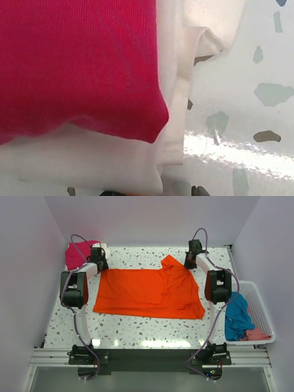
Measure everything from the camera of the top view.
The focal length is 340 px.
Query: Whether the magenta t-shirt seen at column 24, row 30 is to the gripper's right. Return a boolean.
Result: False
